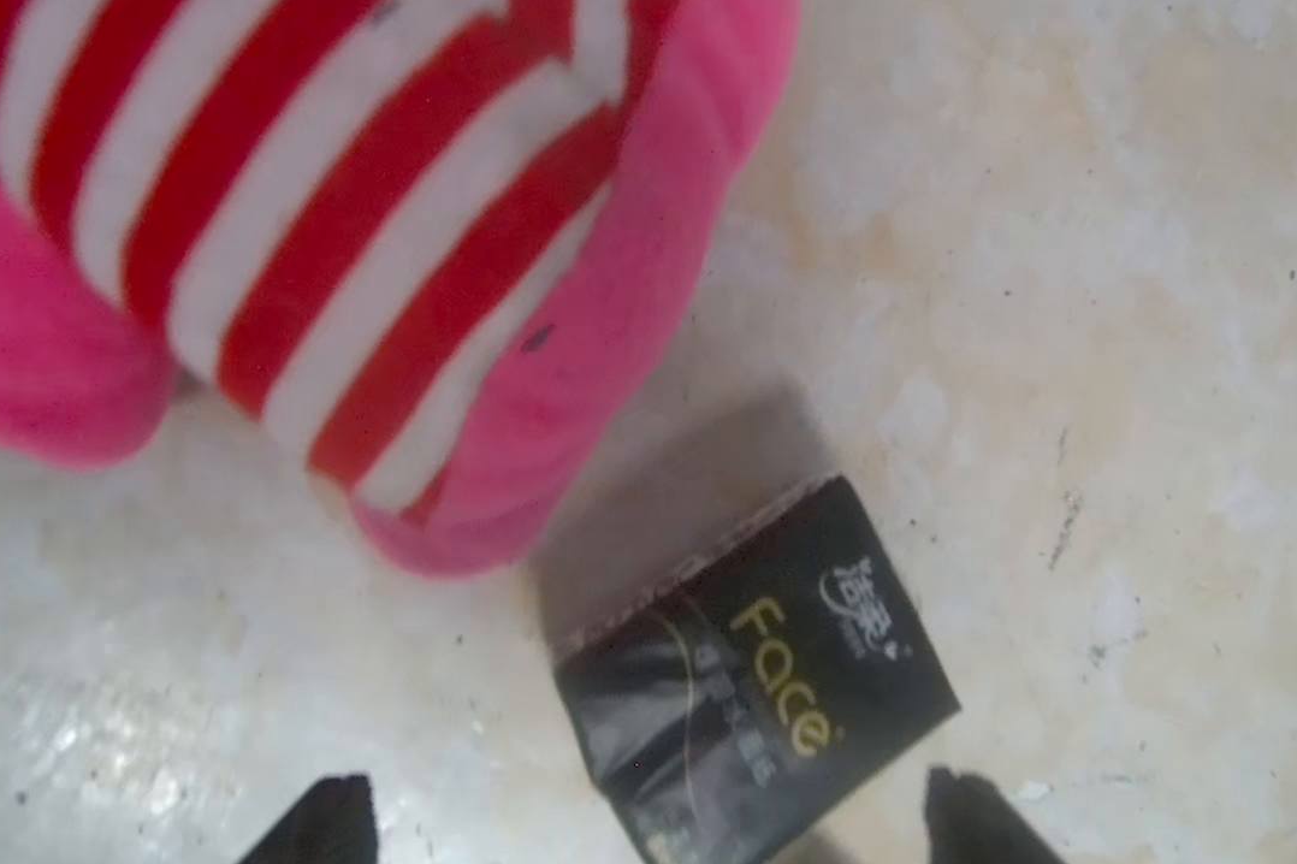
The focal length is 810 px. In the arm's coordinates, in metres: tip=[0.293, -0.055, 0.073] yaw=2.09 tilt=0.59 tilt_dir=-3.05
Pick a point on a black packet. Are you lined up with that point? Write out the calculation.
Black packet: pixel (769, 682)
Spot straight below the gripper: (604, 702)
Error right in the picture ~ 0.027 m
Error up in the picture ~ 0.002 m
Picture right, in the arm's axes = (cos(yaw), sin(yaw)) = (cos(2.09), sin(2.09)) = (-0.496, 0.868)
Picture up, in the arm's axes = (-sin(yaw), cos(yaw)) = (-0.868, -0.496)
Move = error right * picture right + error up * picture up = 0.027 * (-0.496, 0.868) + 0.002 * (-0.868, -0.496) = (-0.015, 0.022) m
Goal = tip + move = (0.293, -0.055) + (-0.015, 0.022) = (0.278, -0.033) m
Length of the move = sqrt((-0.015)**2 + 0.022**2) = 0.027 m
Lined up (within 0.02 m)? 0.027 >= 0.02, so no
